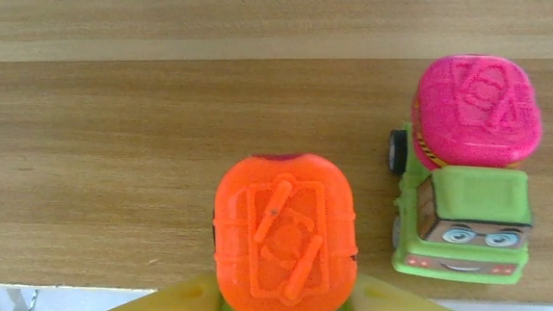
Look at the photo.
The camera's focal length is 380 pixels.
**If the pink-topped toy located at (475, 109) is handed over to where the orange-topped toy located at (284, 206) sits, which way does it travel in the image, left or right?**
Left

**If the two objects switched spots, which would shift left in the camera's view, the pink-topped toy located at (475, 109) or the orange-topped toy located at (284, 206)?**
The pink-topped toy

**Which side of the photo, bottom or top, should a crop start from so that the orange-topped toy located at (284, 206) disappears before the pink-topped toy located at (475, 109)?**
Bottom

